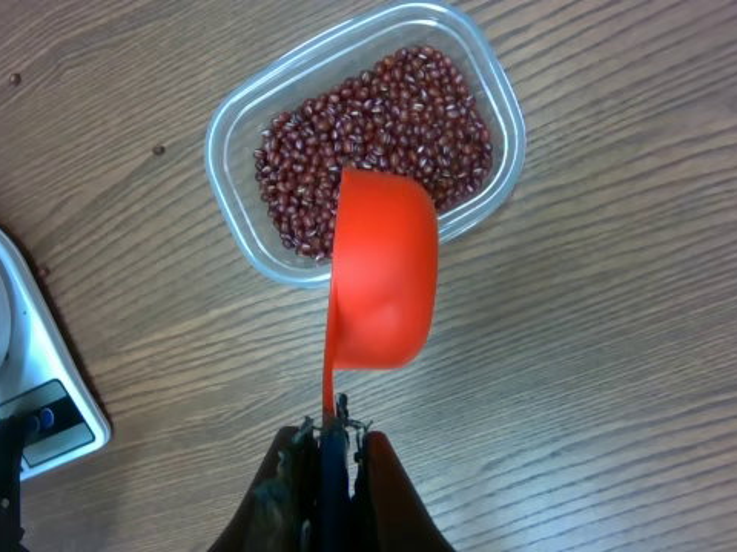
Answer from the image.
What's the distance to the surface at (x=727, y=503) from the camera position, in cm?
The camera is 32.1 centimeters from the surface at (x=727, y=503).
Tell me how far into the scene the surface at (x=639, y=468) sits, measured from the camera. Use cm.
About 32.6 centimeters.
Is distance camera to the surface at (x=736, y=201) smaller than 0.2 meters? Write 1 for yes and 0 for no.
0
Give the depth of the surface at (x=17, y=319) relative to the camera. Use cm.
It's roughly 34.9 centimeters from the lens.
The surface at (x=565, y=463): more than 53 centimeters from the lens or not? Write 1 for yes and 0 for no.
0
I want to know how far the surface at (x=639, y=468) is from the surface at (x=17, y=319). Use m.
About 0.439 meters.
